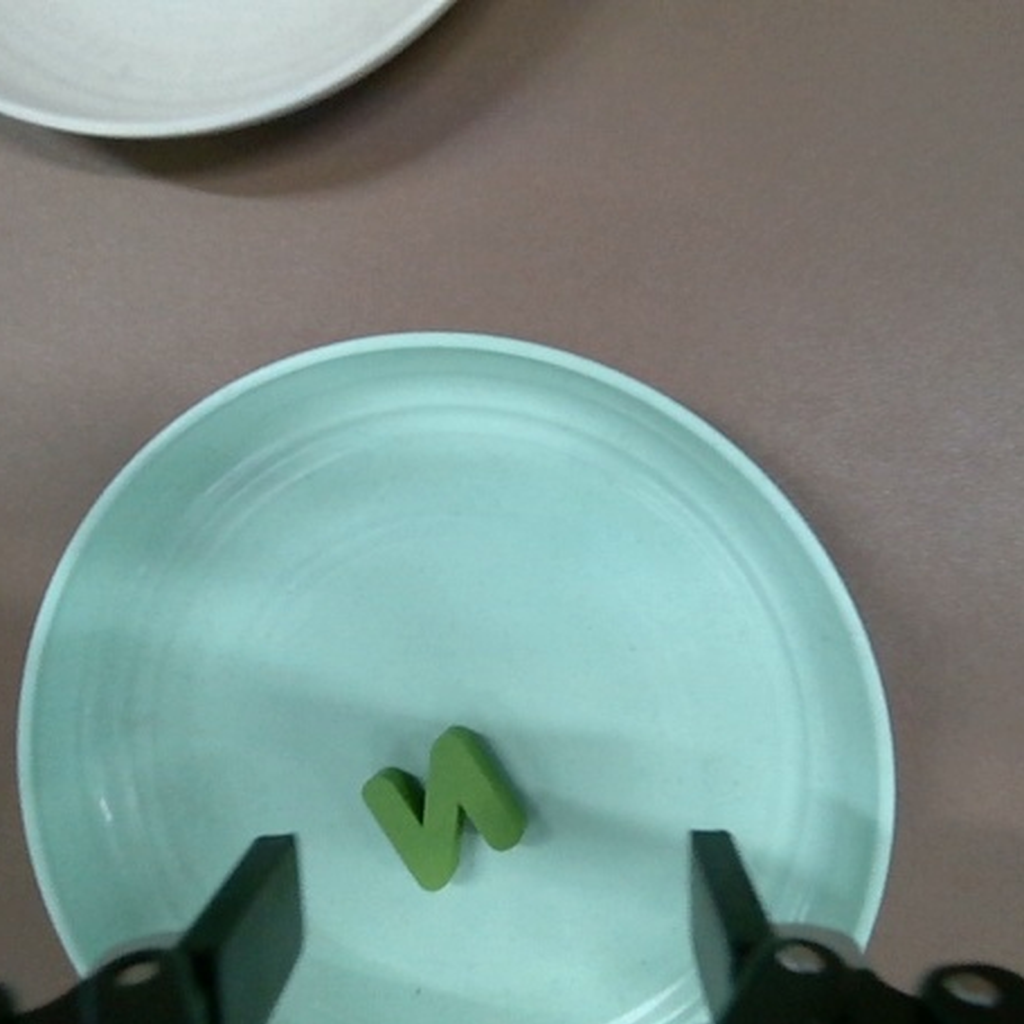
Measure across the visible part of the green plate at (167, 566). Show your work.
True size ≈ 19.2 cm
Edges: (21, 706), (885, 706)
Apparent size = 885 - 21 = 864 px
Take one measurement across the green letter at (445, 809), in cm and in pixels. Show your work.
True size ≈ 3.2 cm
Edges: (392, 843), (504, 772)
Apparent size = √((504 - 392)² + (843 - 772)²) = 133 px
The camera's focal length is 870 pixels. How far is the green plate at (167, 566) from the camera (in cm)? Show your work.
Depth = focal length · true size / apparent size = 870 · 19.2 / 864 = 19.3 cm
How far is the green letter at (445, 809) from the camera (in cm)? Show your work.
Depth = focal length · true size / apparent size = 870 · 3.2 / 133 = 20.9 cm
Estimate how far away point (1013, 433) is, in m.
0.20
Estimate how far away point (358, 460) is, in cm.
20.7
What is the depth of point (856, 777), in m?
0.19
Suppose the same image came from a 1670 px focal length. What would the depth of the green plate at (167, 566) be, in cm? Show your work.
Depth = focal length · true size / apparent size = 1670 · 19.2 / 864 = 37.1 cm
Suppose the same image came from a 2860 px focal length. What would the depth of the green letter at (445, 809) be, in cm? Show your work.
Depth = focal length · true size / apparent size = 2860 · 3.2 / 133 = 68.8 cm
